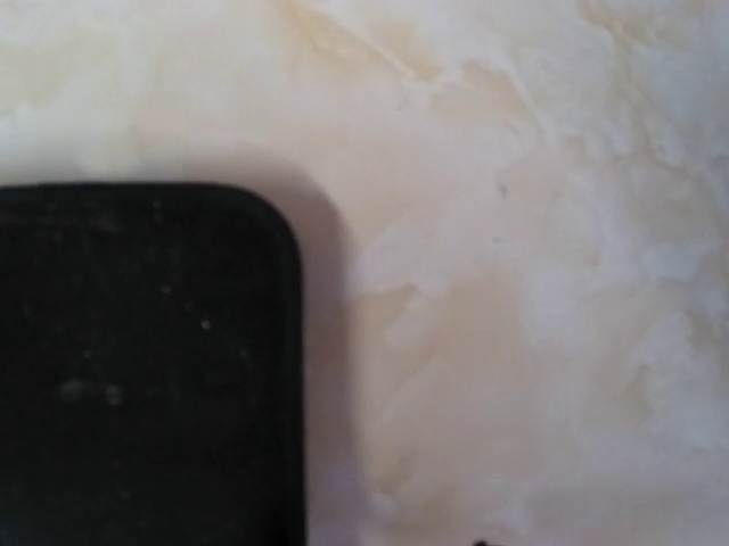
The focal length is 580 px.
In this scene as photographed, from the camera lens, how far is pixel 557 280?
0.349ft

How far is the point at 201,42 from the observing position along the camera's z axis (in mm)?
98

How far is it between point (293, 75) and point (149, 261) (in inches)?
1.61

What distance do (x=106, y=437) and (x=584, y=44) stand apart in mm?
116

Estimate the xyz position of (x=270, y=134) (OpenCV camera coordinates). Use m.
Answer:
(-0.015, -0.024, 0.100)

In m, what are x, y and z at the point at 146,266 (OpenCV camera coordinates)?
(-0.036, -0.001, 0.096)

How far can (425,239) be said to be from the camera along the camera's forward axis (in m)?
0.104

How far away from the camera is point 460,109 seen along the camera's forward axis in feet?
0.337

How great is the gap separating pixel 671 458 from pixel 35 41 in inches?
5.96

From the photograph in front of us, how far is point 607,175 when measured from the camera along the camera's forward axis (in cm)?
10.6

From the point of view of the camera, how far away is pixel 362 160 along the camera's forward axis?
0.102 m

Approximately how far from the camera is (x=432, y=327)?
0.343 feet

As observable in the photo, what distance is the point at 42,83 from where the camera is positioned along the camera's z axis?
0.095 metres

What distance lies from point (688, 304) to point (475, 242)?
48mm

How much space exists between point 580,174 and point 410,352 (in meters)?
0.047

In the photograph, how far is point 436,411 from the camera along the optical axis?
0.347ft

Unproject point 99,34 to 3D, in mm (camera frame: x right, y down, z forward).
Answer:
(-47, -43, 96)
